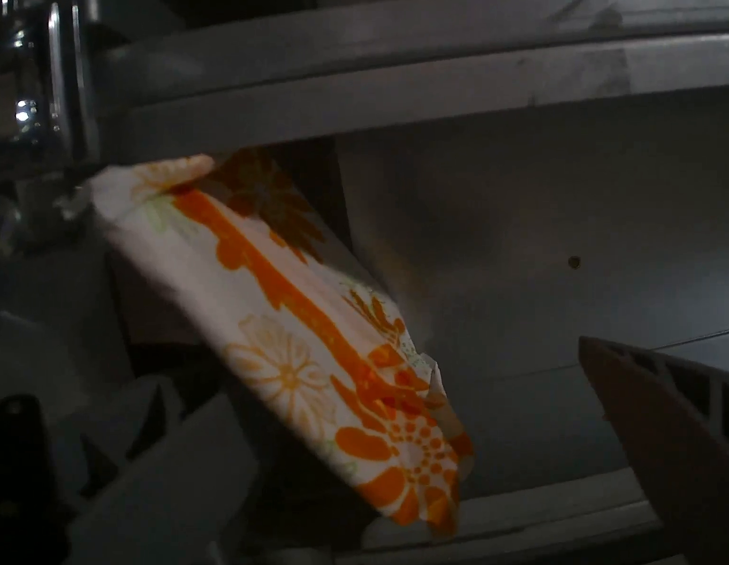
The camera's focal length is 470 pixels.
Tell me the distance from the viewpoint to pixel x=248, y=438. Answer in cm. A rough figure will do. 10 cm.
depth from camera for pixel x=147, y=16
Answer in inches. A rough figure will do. 4 in.
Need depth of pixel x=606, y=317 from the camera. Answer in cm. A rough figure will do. 18 cm.
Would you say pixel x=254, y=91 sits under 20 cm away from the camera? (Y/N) Y.
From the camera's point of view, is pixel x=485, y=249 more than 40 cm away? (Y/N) N.
